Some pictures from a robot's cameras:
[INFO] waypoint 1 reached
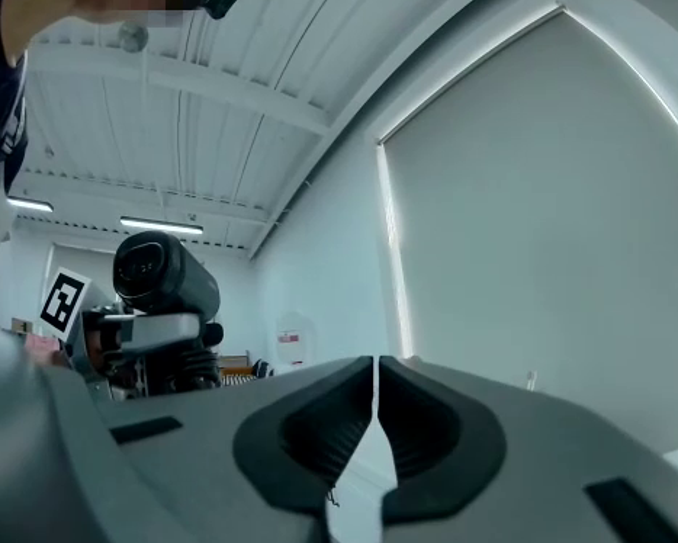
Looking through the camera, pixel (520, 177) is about 737 mm away.
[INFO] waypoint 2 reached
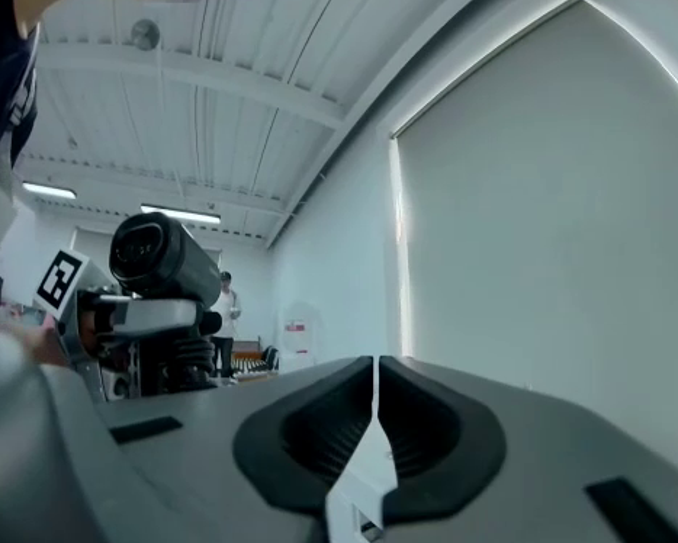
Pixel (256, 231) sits 4551 mm from the camera.
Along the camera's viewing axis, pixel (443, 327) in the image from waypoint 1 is 1075 mm out.
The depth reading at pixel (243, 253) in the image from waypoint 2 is 4657 mm.
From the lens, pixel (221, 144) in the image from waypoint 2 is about 2092 mm away.
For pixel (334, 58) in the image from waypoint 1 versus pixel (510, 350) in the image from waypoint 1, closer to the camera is pixel (510, 350) in the image from waypoint 1.
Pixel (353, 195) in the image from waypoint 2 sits 1740 mm from the camera.
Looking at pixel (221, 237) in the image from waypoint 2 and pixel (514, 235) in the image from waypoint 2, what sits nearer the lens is pixel (514, 235) in the image from waypoint 2.
